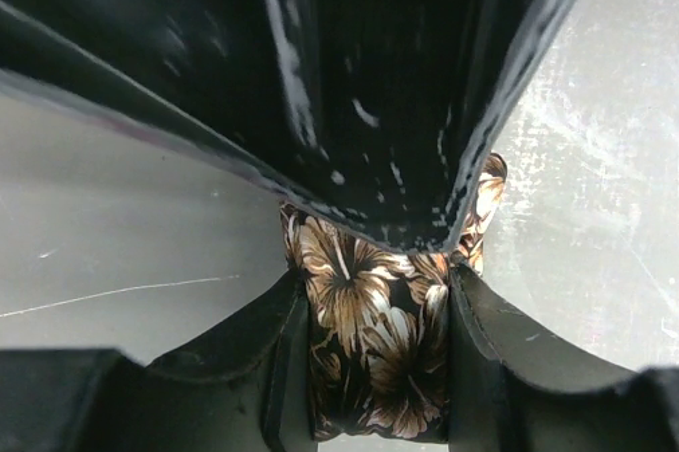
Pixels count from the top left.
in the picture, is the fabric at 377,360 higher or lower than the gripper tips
lower
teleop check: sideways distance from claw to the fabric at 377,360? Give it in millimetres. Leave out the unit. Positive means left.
1
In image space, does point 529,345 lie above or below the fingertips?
below
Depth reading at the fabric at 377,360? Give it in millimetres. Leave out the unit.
104
